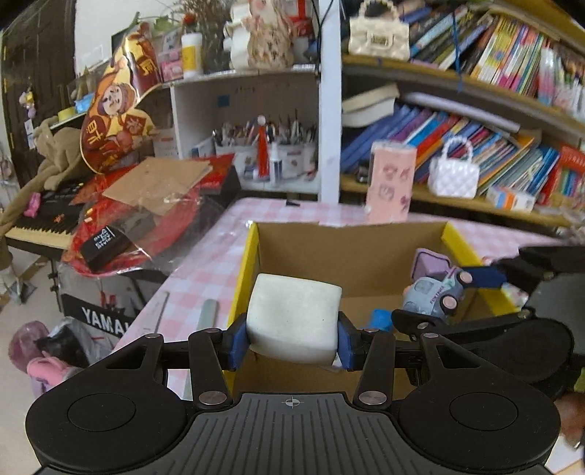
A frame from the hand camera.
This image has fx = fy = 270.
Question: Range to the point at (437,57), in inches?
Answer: 16.8 in.

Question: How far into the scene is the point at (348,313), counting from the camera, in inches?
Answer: 13.2 in.

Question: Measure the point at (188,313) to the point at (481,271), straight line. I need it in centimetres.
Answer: 33.1 cm.

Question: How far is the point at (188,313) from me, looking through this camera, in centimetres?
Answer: 33.5 cm.

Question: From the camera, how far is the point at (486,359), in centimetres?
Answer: 8.6 cm.

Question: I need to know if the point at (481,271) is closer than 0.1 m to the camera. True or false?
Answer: False.

